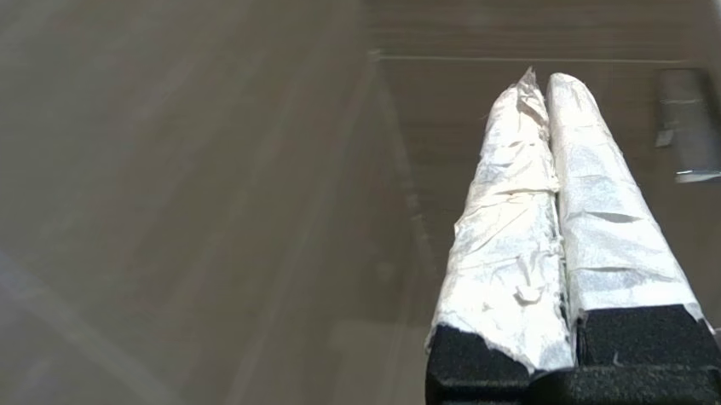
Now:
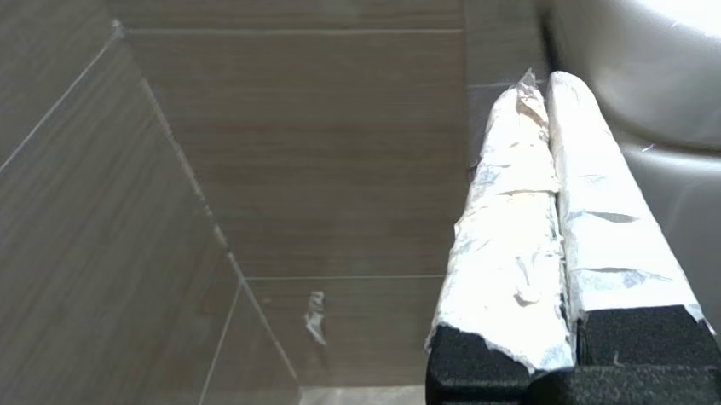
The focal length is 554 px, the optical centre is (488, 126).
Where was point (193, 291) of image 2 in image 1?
[400, 241]
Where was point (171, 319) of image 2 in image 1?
[391, 259]
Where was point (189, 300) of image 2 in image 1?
[398, 247]
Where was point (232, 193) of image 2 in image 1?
[430, 171]
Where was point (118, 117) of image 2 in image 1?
[375, 116]
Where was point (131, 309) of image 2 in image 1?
[376, 248]
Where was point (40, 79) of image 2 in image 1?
[349, 95]
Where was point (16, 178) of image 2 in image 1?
[341, 158]
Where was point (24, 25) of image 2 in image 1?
[346, 61]
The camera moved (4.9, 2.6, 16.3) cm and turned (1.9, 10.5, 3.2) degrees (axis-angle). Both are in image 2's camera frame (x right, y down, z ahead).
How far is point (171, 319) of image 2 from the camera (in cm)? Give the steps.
Same point in image 1: (391, 259)
Lens distortion: small
Without the rotation = (391, 259) rotated by (-1.9, -10.5, -3.2) degrees = (289, 294)
Parallax in x = 289 - 171 = 118 px
Pixels from centre = 289 - 488 = -199 px
Depth = (focal length × move right - pixels from centre × move ahead) / parallax = (554 × 4.9 - (-199) × 16.3) / 118 = (2714.6 - (-3243.7)) / 118 = 5958.3 / 118 = 50.5 cm
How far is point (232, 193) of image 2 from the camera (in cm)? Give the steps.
Same point in image 1: (430, 171)
Lens distortion: small
Without the rotation = (430, 171) rotated by (-1.9, -10.5, -3.2) degrees = (327, 198)
Parallax in x = 327 - 232 = 95 px
Pixels from centre = 327 - 488 = -161 px
Depth = (focal length × move right - pixels from centre × move ahead) / parallax = (554 × 4.9 - (-161) × 16.3) / 95 = (2714.6 - (-2624.3)) / 95 = 5338.9 / 95 = 56.2 cm
